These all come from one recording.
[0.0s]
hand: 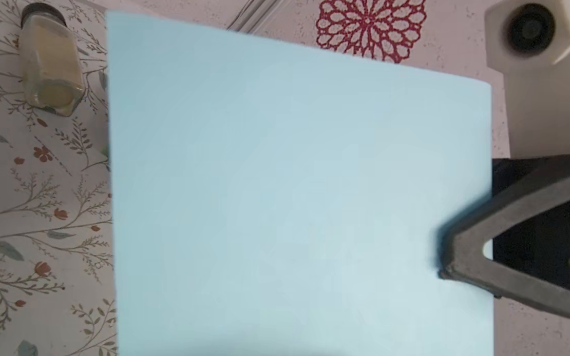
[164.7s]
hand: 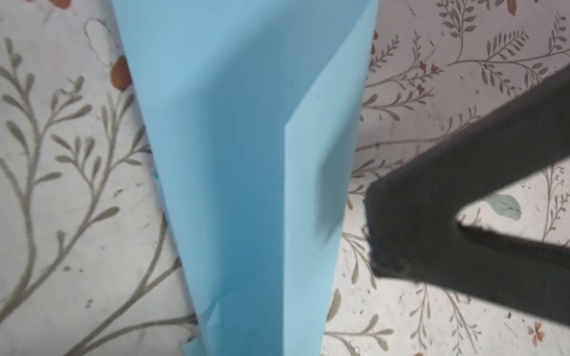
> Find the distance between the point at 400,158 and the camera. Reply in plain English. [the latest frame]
The distance between the lens and the point at 400,158 is 14.0 centimeters.
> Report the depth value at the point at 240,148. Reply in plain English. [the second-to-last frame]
Along the camera's viewing axis, the point at 240,148 is 8.7 centimeters out.
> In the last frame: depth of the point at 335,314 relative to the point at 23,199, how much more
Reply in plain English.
Depth-wise, the point at 335,314 exceeds the point at 23,199 by 3.1 centimeters.
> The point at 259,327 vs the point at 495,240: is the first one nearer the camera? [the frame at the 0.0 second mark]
Yes.
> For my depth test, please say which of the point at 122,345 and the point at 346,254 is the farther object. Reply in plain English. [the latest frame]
Checking the point at 122,345 against the point at 346,254, the farther from the camera turns out to be the point at 346,254.
